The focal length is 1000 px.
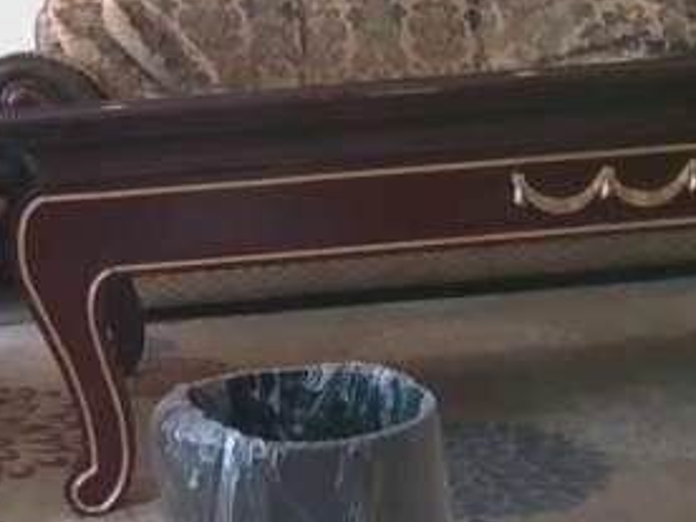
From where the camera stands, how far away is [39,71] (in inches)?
88.09

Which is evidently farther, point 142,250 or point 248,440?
point 142,250

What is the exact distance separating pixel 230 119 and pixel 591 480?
0.635 metres

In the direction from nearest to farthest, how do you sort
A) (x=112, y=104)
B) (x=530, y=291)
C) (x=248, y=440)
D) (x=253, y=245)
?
(x=248, y=440) < (x=112, y=104) < (x=253, y=245) < (x=530, y=291)

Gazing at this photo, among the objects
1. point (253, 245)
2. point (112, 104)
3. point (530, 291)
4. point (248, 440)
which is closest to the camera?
point (248, 440)

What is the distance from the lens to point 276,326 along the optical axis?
2.280m

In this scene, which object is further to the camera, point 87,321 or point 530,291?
point 530,291

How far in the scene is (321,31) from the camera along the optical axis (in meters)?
2.952

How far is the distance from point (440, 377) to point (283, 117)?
2.531 feet

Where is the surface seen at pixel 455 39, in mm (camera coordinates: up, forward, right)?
(643, 3017, 300)

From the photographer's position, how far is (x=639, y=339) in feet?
6.622

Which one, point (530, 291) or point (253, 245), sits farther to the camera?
point (530, 291)

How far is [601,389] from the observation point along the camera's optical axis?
1697 mm

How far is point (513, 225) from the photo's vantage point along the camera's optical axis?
1262 millimetres

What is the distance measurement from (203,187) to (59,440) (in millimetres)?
564

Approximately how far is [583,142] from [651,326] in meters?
0.939

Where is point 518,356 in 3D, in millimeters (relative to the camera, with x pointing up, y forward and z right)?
(-182, 1926, 311)

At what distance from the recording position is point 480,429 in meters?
1.511

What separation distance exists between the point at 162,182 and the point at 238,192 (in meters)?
0.091

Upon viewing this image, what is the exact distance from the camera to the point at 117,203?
1168 millimetres

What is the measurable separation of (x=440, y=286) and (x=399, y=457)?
1.811 m

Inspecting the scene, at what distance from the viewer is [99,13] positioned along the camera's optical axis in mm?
2407

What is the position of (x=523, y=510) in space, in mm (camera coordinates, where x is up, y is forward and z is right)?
(-296, 1205, 203)
